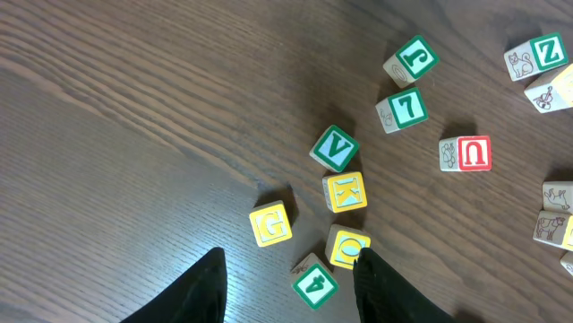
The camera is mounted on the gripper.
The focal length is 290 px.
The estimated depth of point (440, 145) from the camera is 27.7 centimeters.
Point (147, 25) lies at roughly 27.3 centimeters from the camera.
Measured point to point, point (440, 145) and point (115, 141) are 30.7 centimeters apart.
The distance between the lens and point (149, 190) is 26.9 centimeters.
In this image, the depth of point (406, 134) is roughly 28.1 centimeters.
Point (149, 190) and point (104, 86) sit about 10.6 centimeters from each other.
